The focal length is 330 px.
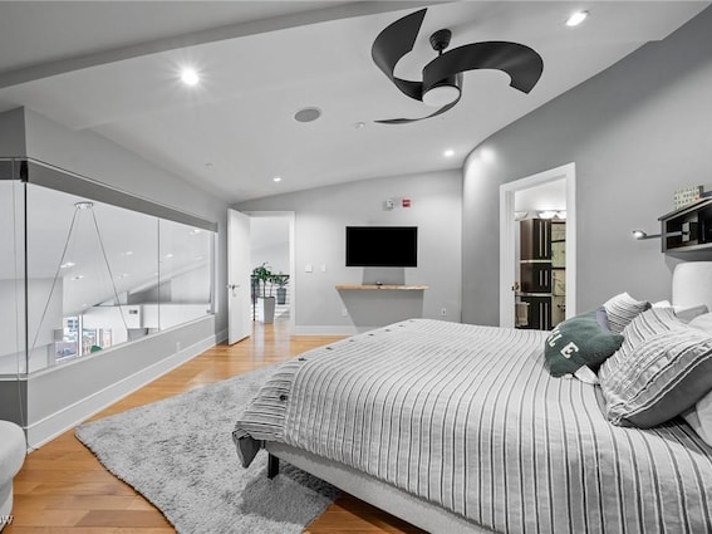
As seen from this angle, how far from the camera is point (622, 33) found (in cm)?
232

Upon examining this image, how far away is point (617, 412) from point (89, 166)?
3521mm

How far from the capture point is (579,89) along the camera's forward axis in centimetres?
307

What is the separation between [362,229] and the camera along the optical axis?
547cm

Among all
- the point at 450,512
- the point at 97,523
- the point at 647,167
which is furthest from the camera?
the point at 647,167

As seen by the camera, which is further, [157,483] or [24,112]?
[24,112]

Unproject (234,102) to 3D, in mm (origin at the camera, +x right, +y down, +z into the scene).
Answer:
(-958, -1288, 2578)

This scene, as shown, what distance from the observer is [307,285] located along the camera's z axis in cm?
563

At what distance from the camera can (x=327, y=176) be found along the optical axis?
5.03m

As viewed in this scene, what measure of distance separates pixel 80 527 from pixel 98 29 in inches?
92.7

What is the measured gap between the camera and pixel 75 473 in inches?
73.0

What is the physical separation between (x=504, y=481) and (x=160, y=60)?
8.36ft

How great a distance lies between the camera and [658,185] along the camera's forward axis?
95.3 inches

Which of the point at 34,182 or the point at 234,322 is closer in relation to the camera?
the point at 34,182

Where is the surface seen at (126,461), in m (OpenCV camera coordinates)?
(-1.36, 1.15, 1.92)

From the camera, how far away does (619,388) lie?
1.18m

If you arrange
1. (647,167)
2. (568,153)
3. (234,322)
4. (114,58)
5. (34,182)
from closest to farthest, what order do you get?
(114,58) → (34,182) → (647,167) → (568,153) → (234,322)

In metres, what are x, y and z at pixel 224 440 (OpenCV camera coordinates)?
(-0.87, 1.14, 2.16)

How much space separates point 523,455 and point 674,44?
9.48 ft

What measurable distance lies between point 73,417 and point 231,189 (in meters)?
3.25

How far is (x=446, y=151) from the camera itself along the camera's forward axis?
4662mm

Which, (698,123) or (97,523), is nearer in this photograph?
(97,523)

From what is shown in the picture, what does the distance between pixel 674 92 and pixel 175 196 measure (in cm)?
451
